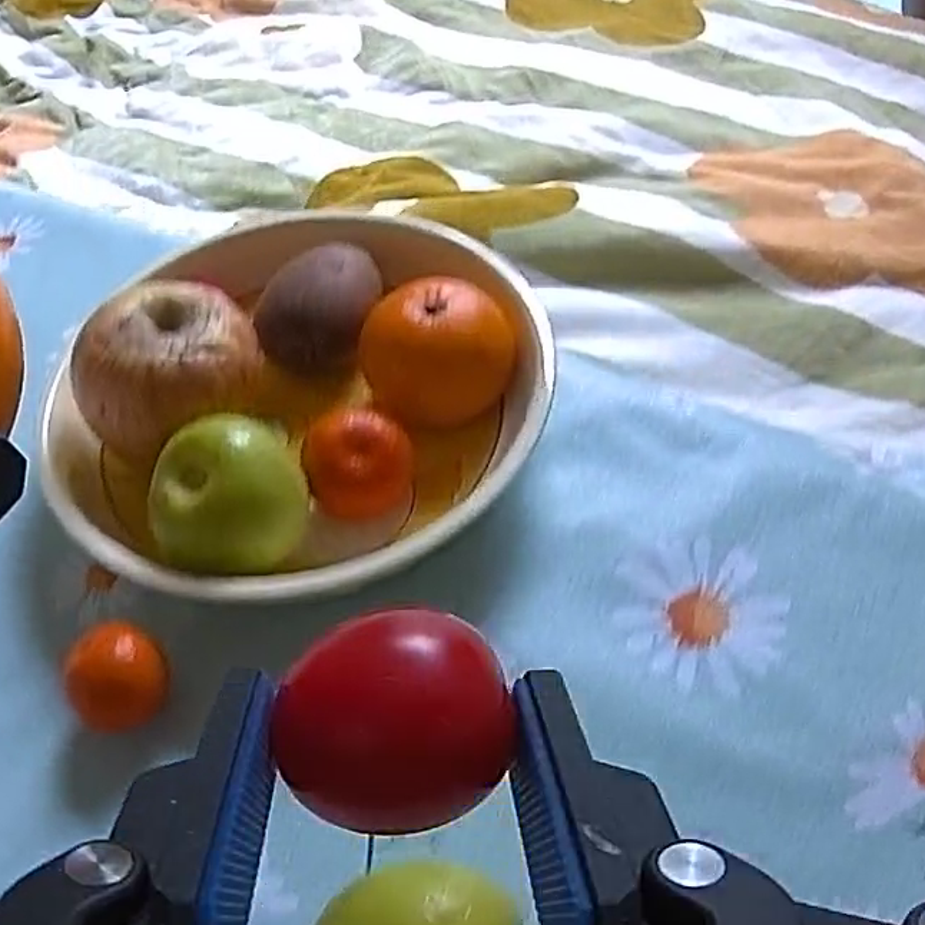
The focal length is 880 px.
<question>Would a person facing the camera see the red tomato at (394, 723) to the left of the green apple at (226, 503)?</question>
<answer>Yes.</answer>
<question>If the camera's view of one object were obstructed by the other after lining them up, which would be doing the obstructing, the red tomato at (394, 723) or the green apple?</question>
<answer>The red tomato.</answer>
<question>If the red tomato at (394, 723) got shoved toward the green apple, would it move to the right from the camera's view?</question>
<answer>No.</answer>
<question>Starting at the camera, which would the arm touch after the shorter straight move, the red tomato at (394, 723) or the green apple?</question>
<answer>The red tomato.</answer>
